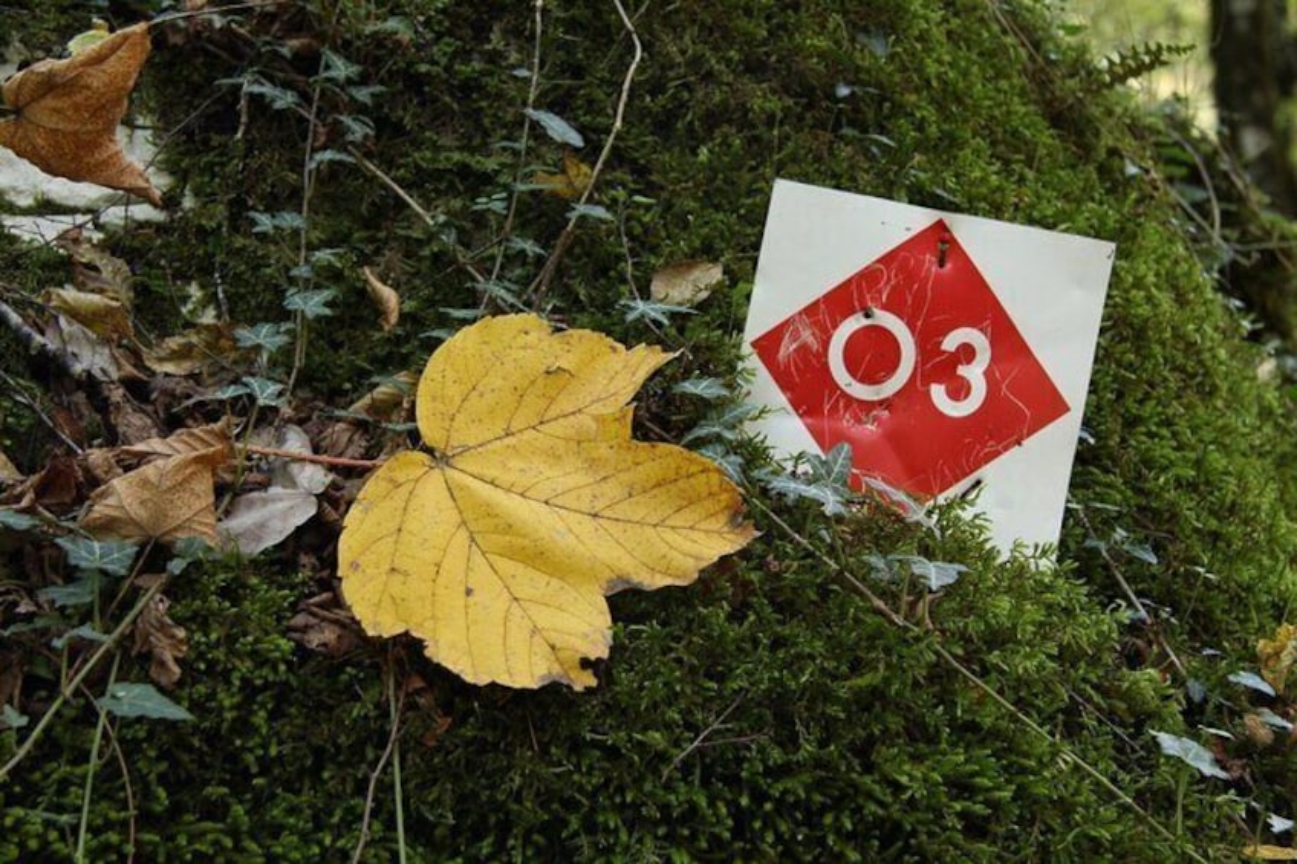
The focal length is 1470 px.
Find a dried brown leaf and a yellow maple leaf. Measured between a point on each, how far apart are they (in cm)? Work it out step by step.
Dried brown leaf: pixel (158, 502), depth ≈ 44.3 cm
Yellow maple leaf: pixel (528, 508), depth ≈ 44.5 cm
Offset across the image ≈ 11.2 cm
Depth offset = 44.5 - 44.3 = 0.2 cm
Straight-line distance = √(offset across the image² + depth offset²) = √(11.2² + 0.2²) = 11.2 cm
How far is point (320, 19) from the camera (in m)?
0.57
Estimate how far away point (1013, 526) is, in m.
0.52
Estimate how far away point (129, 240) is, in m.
0.54
